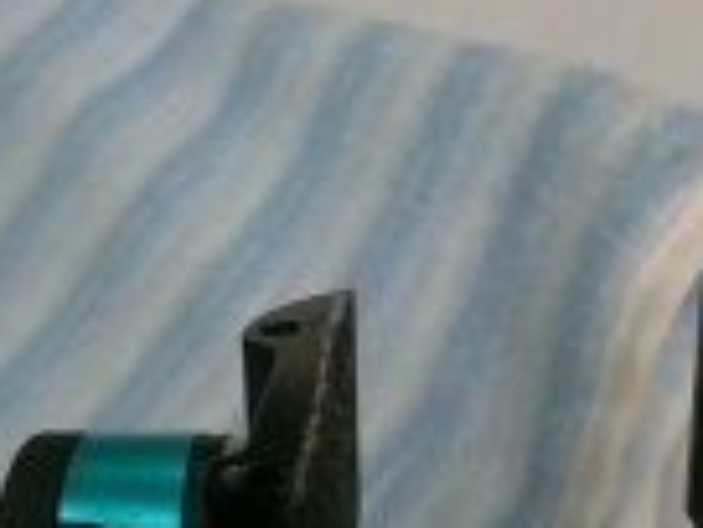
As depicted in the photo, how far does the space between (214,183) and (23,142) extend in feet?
0.129

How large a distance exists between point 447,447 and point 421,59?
0.237 feet

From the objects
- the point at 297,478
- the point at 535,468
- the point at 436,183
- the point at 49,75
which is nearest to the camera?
the point at 297,478

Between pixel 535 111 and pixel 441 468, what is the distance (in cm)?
6.2

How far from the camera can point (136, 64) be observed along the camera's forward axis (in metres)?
0.211

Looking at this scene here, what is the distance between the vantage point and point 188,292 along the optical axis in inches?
6.86

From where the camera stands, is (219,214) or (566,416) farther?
(219,214)

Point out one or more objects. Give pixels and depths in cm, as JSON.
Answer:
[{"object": "hem", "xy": [622, 427], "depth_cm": 14.4}]

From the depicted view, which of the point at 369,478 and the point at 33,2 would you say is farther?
the point at 33,2

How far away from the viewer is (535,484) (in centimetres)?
14.2

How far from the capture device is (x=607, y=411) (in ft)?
0.476

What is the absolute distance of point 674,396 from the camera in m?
0.142

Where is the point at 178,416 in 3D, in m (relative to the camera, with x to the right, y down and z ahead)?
(-0.024, 0.022, 0.159)

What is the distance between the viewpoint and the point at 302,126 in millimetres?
191

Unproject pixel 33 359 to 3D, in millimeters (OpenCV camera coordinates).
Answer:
(-48, 15, 172)

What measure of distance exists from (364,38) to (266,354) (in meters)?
0.114

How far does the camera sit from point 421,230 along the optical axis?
173 mm

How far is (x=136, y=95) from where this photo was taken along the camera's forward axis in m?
0.206
